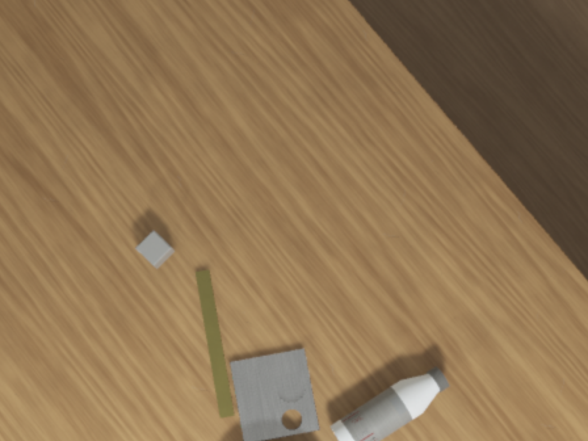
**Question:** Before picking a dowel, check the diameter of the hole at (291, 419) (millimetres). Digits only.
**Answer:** 26

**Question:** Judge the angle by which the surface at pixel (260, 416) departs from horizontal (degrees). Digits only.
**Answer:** 0

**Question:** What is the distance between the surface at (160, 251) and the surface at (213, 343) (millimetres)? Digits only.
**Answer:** 134

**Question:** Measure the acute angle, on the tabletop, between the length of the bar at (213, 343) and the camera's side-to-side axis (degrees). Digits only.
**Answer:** 80

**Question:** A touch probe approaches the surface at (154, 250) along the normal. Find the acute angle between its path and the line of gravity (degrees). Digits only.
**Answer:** 1

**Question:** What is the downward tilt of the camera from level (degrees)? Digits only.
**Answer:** 79

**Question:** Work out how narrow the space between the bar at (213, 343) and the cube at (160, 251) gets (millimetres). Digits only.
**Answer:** 39

